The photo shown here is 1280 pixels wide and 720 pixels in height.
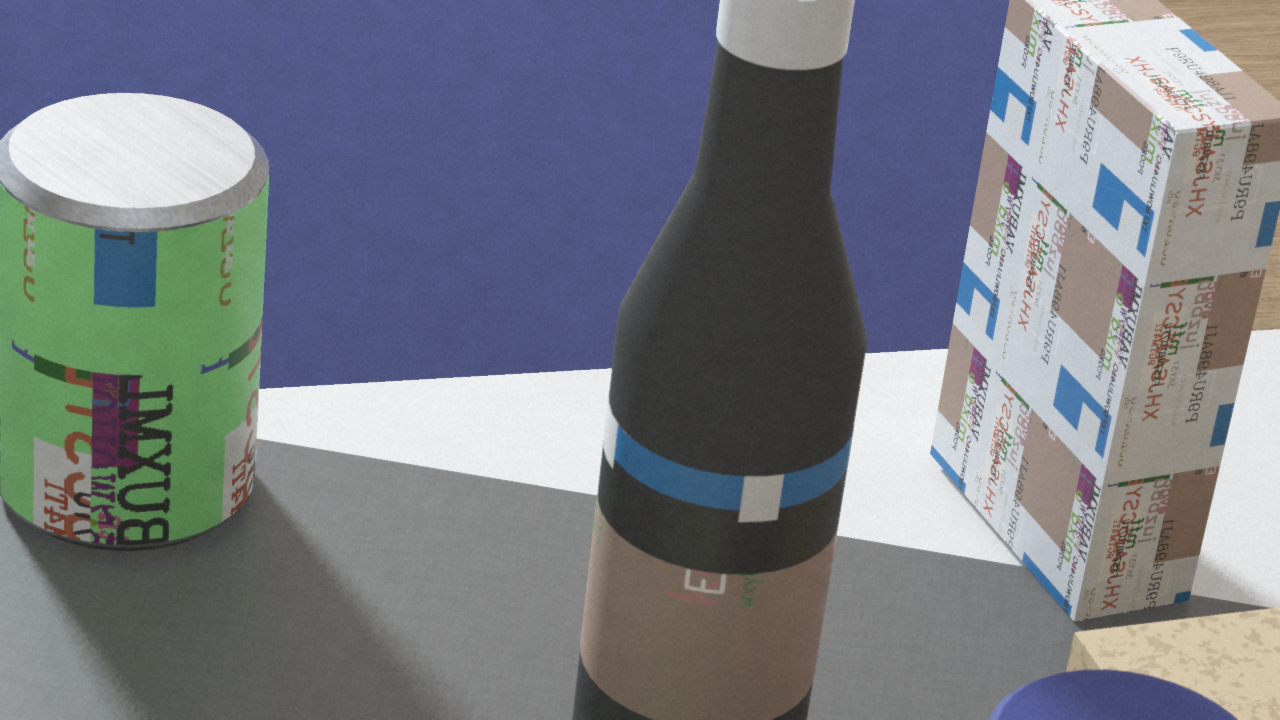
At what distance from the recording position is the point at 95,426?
34.50 inches

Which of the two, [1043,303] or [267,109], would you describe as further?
[267,109]

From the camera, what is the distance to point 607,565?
788 mm

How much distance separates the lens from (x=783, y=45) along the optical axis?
71.5cm

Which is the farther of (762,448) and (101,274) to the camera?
(101,274)

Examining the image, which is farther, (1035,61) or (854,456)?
(854,456)

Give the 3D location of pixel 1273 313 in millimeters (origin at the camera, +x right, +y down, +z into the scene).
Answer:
(529, -39, 2692)

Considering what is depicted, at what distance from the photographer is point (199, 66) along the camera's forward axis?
1271 millimetres

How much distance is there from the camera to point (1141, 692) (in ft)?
2.205

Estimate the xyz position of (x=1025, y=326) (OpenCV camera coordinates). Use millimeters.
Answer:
(110, -10, 923)

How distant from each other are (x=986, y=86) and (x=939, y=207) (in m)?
0.060

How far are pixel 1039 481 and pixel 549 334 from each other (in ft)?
1.587

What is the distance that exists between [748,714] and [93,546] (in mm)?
210

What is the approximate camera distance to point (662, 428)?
29.77 inches

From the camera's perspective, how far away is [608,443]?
778 millimetres

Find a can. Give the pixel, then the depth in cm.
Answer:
[130, 319], 85.9 cm

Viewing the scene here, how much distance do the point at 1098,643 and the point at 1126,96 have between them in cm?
15.0

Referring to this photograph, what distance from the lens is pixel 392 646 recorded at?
34.55 inches
